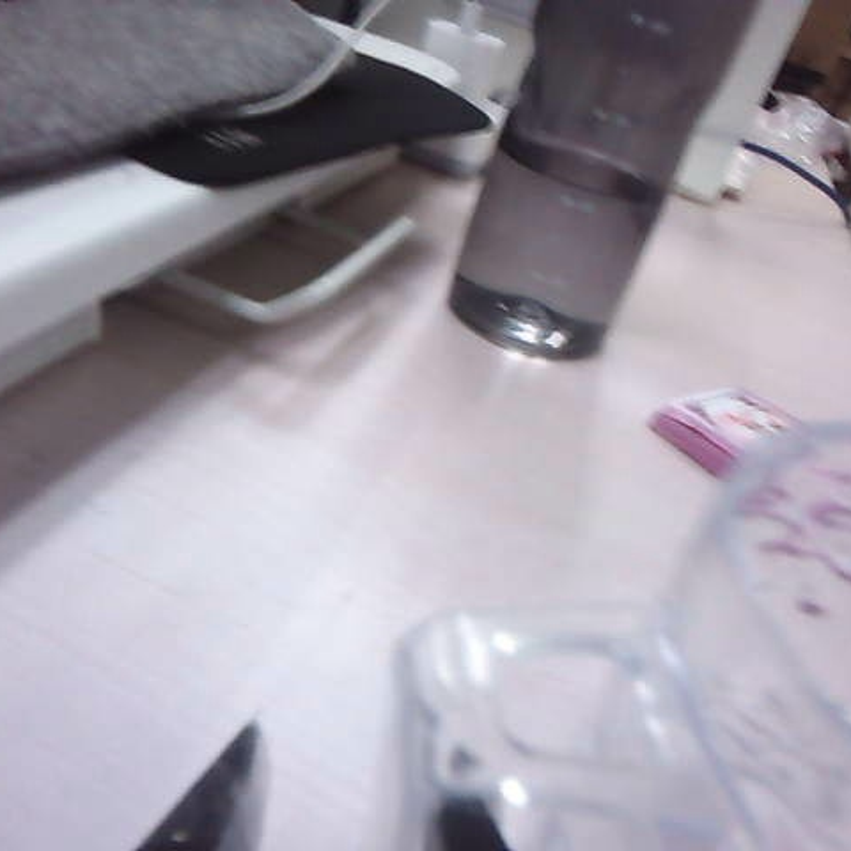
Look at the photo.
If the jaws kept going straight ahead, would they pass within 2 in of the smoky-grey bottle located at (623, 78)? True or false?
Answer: False
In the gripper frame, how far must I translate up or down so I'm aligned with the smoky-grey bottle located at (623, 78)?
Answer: 2.0 in up
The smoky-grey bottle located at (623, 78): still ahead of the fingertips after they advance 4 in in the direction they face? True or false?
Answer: True
